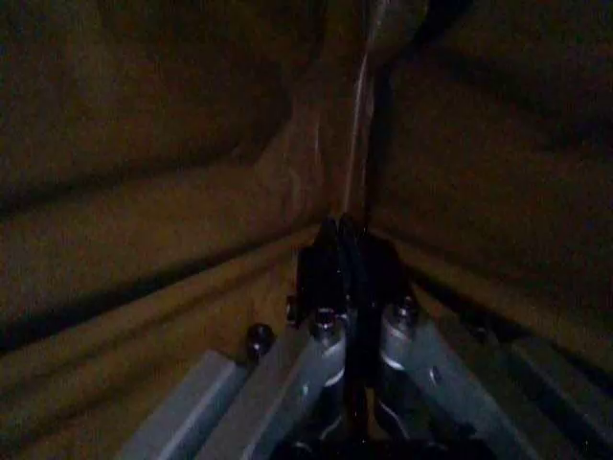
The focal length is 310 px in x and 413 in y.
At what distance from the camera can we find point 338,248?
0.12 metres
